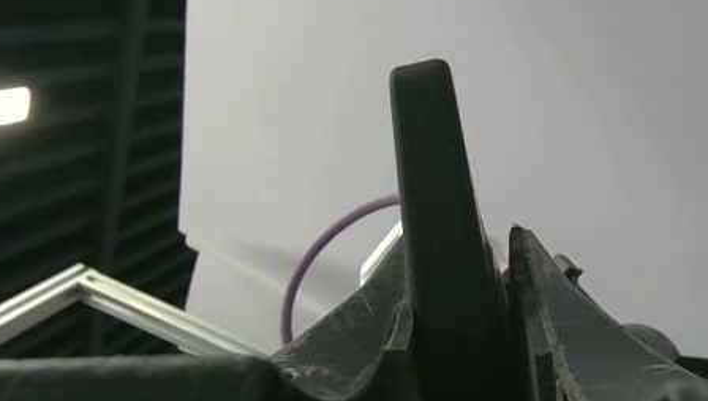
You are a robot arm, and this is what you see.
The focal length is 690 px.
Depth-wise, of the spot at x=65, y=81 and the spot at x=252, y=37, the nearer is the spot at x=252, y=37.
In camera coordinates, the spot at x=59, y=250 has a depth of 312.6 cm.
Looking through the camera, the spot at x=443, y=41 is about 73.9 cm away.
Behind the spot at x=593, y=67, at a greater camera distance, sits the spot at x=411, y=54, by 10.0 cm.
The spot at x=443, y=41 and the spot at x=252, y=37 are 26.0 cm apart.
